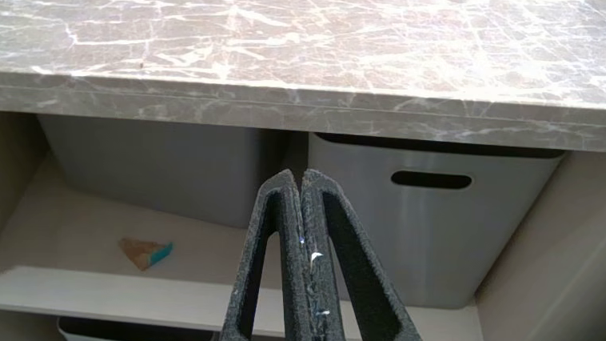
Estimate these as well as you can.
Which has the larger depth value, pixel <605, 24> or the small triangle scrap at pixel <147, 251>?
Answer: The small triangle scrap at pixel <147, 251>.
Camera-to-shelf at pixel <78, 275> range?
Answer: 28.2 inches.
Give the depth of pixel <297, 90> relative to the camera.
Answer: 13.8 inches.
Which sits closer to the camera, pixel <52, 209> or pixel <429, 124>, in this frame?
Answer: Pixel <429, 124>.
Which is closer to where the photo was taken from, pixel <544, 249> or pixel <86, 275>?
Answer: Pixel <544, 249>.
